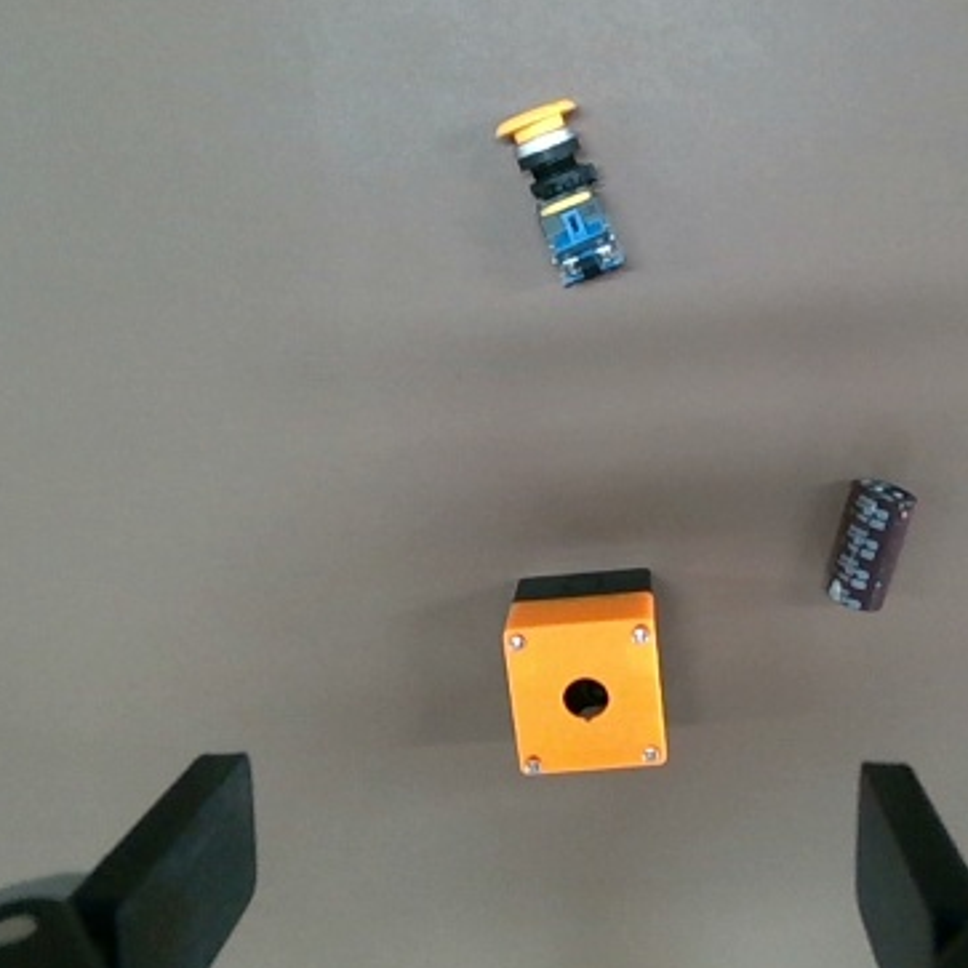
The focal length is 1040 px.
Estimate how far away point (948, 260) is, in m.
0.50
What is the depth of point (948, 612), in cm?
54.5
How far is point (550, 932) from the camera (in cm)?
59.6
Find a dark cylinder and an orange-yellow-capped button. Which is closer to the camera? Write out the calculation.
Dark cylinder: pixel (870, 542), depth ~ 51.3 cm
Orange-yellow-capped button: pixel (566, 196), depth ~ 46.1 cm
Compare the depths: 46.1 < 51.3
Closer to the camera: orange-yellow-capped button
